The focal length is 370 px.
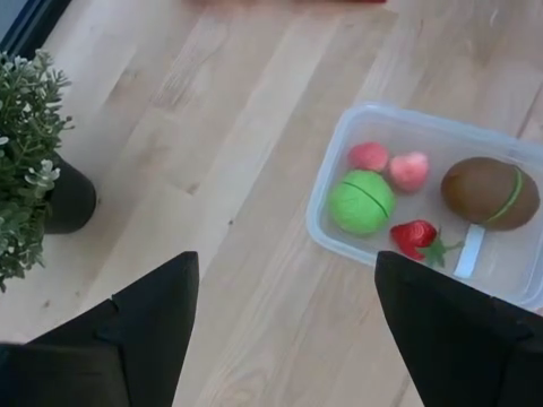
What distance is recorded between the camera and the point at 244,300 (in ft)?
1.059

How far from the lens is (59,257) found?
0.353m

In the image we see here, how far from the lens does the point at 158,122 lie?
0.370 m

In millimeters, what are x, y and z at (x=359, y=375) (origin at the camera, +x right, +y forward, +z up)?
(71, 299, -141)

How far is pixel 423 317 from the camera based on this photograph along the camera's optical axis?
82 mm

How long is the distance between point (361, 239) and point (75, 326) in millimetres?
283

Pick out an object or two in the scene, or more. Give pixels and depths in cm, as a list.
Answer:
- small strawberry (414, 236): 28.8 cm
- green ball (361, 202): 28.8 cm

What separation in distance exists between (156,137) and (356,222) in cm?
21.4

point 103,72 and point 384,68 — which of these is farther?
point 103,72

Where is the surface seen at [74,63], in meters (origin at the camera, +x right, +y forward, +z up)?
(-0.220, 0.398, 0.156)

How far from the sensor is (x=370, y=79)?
351 millimetres

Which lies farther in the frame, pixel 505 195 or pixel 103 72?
pixel 103 72

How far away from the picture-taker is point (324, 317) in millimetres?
312

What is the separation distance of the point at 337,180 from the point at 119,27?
0.300 meters

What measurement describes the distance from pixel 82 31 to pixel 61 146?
13.9 cm

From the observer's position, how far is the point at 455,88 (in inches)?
13.38

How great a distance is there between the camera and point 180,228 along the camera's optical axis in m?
0.343

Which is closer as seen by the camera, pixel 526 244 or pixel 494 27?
pixel 526 244
